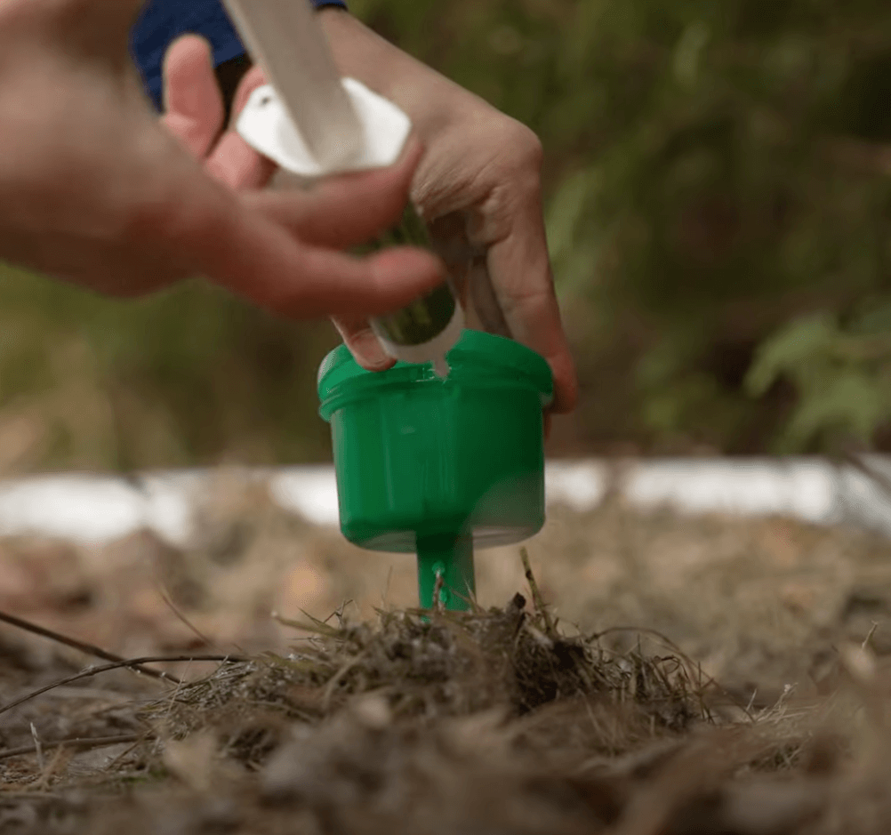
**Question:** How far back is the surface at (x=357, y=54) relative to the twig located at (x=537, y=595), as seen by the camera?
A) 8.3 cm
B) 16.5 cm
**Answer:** A) 8.3 cm

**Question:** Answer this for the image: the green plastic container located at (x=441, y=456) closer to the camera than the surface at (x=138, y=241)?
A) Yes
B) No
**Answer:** B) No

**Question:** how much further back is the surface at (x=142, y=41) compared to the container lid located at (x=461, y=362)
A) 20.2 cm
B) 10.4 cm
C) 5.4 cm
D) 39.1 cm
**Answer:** B) 10.4 cm

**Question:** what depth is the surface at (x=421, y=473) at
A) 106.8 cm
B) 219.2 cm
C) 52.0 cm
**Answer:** C) 52.0 cm

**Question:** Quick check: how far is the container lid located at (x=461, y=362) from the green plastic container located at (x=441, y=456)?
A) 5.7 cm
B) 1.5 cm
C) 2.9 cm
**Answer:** C) 2.9 cm

